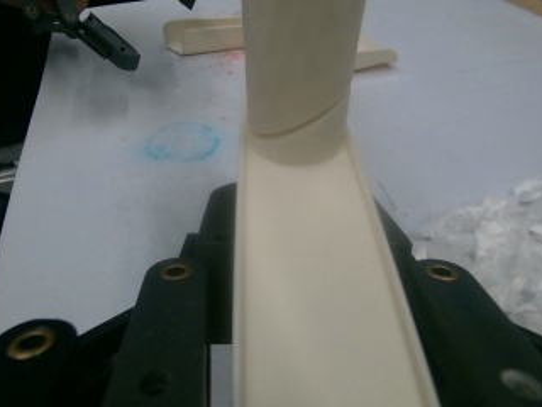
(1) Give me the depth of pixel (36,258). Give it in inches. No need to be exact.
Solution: About 7 inches.
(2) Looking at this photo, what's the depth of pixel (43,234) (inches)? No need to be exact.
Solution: About 7 inches.
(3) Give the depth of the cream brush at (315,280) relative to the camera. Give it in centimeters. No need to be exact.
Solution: About 7 centimeters.
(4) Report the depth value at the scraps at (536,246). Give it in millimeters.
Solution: About 183 millimeters.
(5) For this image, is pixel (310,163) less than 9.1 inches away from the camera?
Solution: Yes.
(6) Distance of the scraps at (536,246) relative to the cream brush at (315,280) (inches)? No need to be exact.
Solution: About 6 inches.
